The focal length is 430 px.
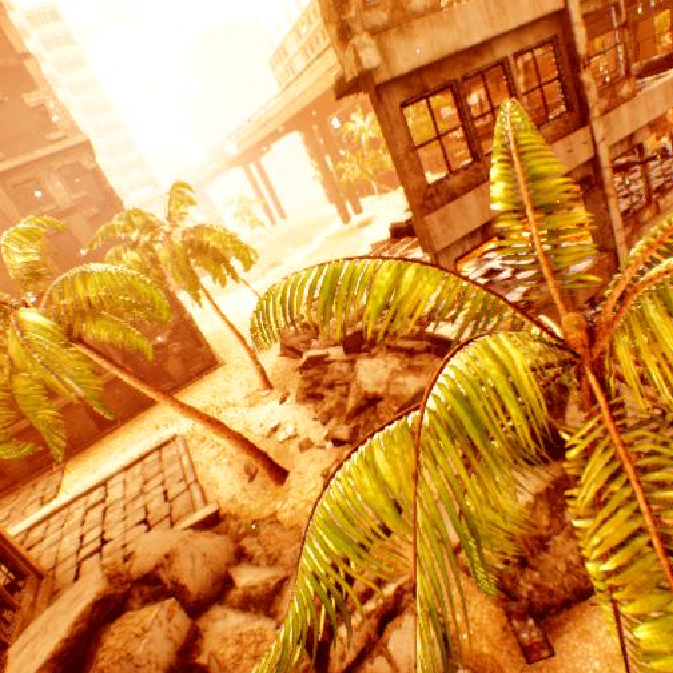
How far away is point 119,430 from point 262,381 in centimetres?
1136

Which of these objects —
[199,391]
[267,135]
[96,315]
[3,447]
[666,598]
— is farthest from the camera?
[267,135]

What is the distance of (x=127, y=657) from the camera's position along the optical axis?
7.70 metres

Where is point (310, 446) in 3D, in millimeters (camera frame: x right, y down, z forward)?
(-882, 3852, 15212)

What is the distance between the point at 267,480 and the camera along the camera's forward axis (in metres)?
15.2

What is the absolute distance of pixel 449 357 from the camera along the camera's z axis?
7.83ft

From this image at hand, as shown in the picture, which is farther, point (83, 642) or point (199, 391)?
point (199, 391)

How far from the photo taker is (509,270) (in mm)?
11641

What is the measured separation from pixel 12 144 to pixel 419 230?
3354 cm

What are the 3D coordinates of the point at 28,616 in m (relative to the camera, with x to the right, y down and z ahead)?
(-9.08, 8.26, 13.30)

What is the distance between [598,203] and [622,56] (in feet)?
10.9

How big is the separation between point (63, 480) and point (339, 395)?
17.6 metres

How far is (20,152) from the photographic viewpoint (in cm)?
3100

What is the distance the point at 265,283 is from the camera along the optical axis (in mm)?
61426

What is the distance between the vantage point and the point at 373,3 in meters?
6.66

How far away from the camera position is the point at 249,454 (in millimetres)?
14163

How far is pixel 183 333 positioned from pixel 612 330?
38.1m

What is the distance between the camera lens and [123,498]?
59.2ft

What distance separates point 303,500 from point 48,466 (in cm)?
2078

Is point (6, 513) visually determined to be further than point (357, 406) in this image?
Yes

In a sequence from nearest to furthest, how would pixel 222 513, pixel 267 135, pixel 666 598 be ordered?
pixel 666 598, pixel 222 513, pixel 267 135

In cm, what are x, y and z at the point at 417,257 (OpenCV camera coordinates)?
(495, -485, 2563)

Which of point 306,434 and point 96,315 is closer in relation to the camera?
point 96,315
